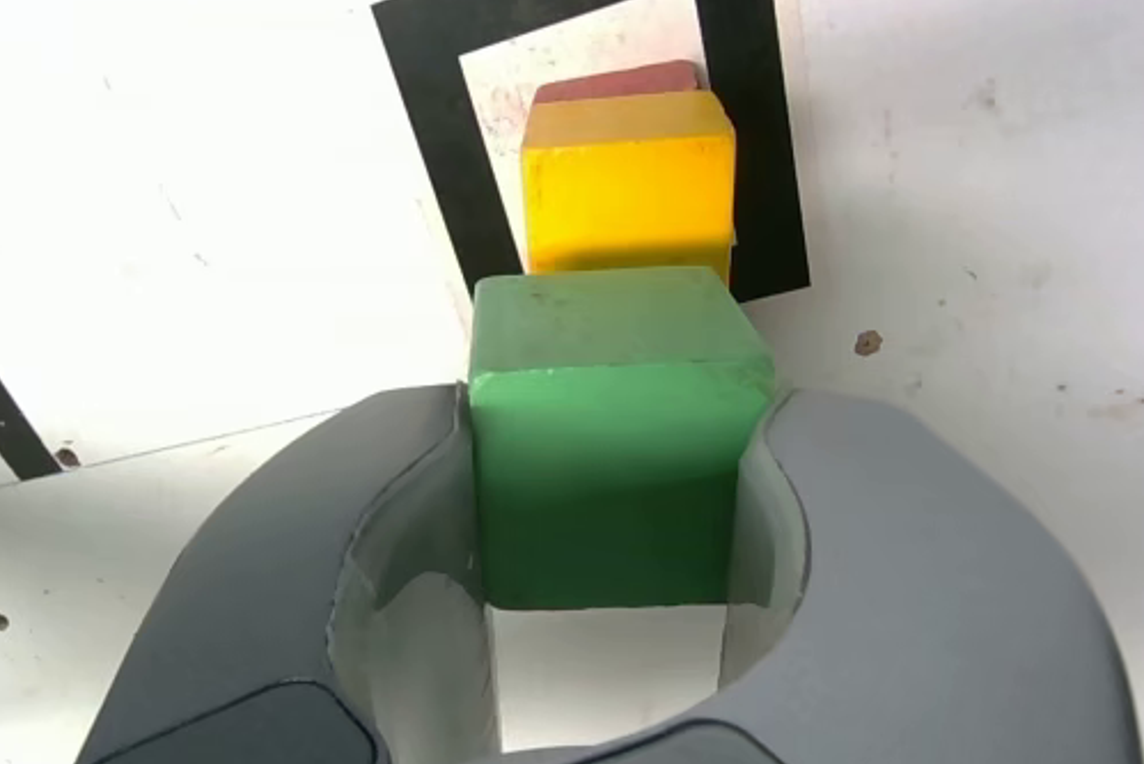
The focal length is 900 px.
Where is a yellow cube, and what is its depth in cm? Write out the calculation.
Pixel: (627, 189)
Edge pixels: (526, 186), (734, 186)
Apparent size = 734 − 526 = 208 px
Physical size ≈ 3.9 cm
Depth = focal length × physical size ÷ apparent size = 900 × 3.9 ÷ 208 = 16.9 cm
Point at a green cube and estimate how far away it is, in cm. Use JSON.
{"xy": [617, 432], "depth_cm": 11.1}
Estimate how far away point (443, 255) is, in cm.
26.7
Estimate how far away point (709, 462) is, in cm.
11.1
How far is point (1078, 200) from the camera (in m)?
0.24
